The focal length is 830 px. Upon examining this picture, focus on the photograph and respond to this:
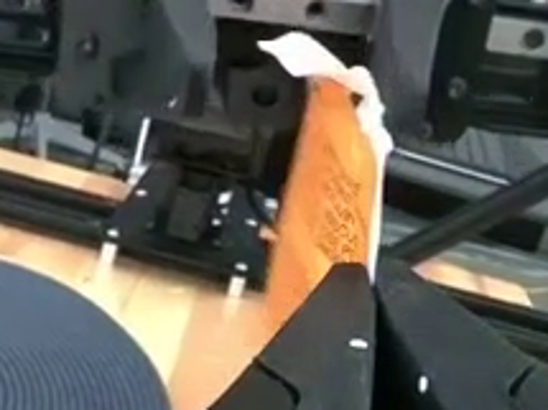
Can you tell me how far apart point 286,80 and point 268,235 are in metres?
0.507

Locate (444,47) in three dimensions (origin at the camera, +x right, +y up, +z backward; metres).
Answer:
(0.045, 0.042, -0.213)

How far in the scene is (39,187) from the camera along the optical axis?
754mm

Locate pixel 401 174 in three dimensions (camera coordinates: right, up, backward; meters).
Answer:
(0.150, 0.037, -0.968)

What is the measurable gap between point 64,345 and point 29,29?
13.68 inches

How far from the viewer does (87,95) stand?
0.674ft

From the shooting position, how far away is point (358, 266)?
10.6 cm

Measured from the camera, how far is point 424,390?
3.01 inches

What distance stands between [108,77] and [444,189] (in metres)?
0.799

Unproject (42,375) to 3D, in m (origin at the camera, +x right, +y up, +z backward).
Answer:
(-0.138, -0.101, -0.502)

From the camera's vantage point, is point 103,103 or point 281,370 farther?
point 103,103

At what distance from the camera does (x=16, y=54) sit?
227mm

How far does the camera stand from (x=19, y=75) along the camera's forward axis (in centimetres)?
22.6

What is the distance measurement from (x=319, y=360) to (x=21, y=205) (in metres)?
0.675

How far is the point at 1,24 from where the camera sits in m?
0.224

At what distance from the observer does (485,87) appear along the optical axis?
9.40 inches

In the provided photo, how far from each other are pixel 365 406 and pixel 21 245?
0.634 metres

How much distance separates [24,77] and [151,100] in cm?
6.6

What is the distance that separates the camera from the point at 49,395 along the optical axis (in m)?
0.484
